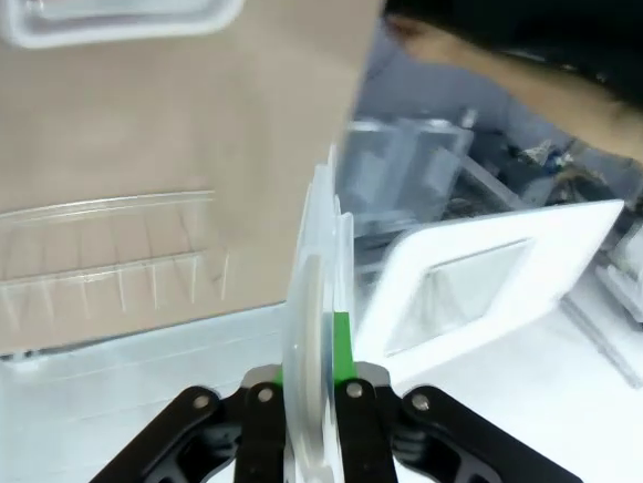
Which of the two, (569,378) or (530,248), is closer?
(530,248)

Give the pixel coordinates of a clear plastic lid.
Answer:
(315,312)

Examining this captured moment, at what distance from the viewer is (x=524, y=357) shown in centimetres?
151.1

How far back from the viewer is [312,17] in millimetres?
347

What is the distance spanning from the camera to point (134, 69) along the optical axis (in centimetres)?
31.3

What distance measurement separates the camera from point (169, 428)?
92mm

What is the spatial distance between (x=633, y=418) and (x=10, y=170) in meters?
2.182

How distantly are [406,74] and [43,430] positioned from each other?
187.0 centimetres

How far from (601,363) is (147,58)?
2.070 meters

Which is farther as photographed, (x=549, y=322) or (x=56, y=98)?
(x=549, y=322)

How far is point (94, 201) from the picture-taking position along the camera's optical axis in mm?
373

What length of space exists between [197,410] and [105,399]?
1.359m

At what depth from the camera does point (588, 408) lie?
1.346 m

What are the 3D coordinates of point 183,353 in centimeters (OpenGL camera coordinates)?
(-48.8, -39.0, -131.8)

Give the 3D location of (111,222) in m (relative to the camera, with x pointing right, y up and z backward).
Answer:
(-0.228, 0.022, -0.396)

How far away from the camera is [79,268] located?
0.410 metres

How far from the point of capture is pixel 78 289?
0.425m

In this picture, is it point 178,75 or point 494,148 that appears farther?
point 494,148
